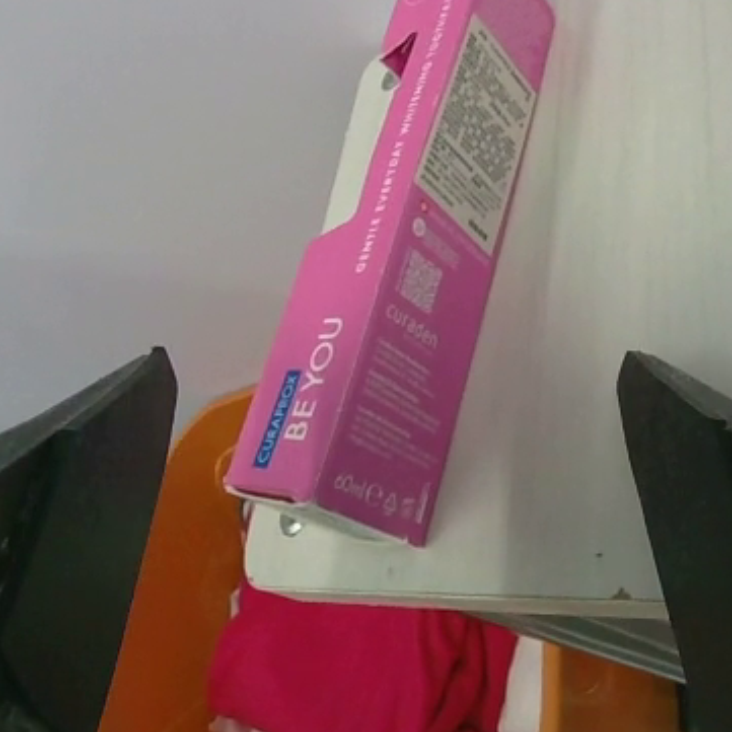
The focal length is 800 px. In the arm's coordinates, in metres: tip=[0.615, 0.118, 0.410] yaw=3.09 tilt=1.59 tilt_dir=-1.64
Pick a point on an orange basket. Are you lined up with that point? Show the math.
Orange basket: at (597, 702)
Going straight down, the gripper lands at: (514, 449)
Error right in the picture ≈ -0.112 m, after correcting for the viewing angle (in raw pixels, the point is right of the landing spot)
Error up in the picture ≈ 0.005 m, after correcting for the viewing angle (in raw pixels, the point is below the landing spot)
Picture right, in the arm's axes = (cos(yaw), sin(yaw)) = (cos(3.09), sin(3.09)) = (-0.999, 0.052)
Picture up, in the arm's axes = (-sin(yaw), cos(yaw)) = (-0.052, -0.999)
Move = error right * picture right + error up * picture up = -0.112 * (-0.999, 0.052) + 0.005 * (-0.052, -0.999) = (0.112, -0.011) m
Goal = tip + move = (0.615, 0.118) + (0.112, -0.011) = (0.727, 0.107) m
Distance to move = sqrt(0.112^2 + (-0.011)^2) = 0.113 m
Lined up (within 0.02 m)? 0.113 >= 0.02, so no
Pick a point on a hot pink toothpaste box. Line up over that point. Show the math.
Hot pink toothpaste box: at (349, 424)
Going straight down, the gripper lands at: (514, 449)
Error right in the picture ≈ -0.018 m
Error up in the picture ≈ -0.001 m
Picture right, in the arm's axes = (cos(yaw), sin(yaw)) = (cos(3.09), sin(3.09)) = (-0.999, 0.052)
Picture up, in the arm's axes = (-sin(yaw), cos(yaw)) = (-0.052, -0.999)
Move = error right * picture right + error up * picture up = -0.018 * (-0.999, 0.052) + (-0.001) * (-0.052, -0.999) = (0.018, 0.000) m
Goal = tip + move = (0.615, 0.118) + (0.018, 0.000) = (0.633, 0.118) m
Distance to move = sqrt(0.018^2 + 0.000^2) = 0.018 m
Lined up already (within 0.02 m)? 0.018 < 0.02, so yes
